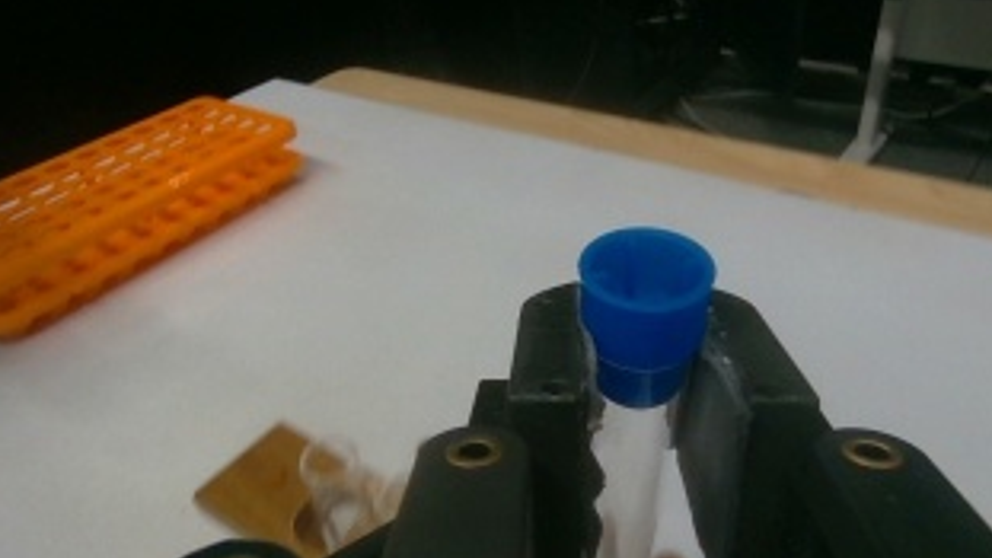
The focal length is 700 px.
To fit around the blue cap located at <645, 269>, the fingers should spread 16 mm.
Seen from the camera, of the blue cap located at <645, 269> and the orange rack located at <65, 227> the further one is the orange rack.
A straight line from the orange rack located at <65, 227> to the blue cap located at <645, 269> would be 464 mm long.
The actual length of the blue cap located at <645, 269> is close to 24 mm.
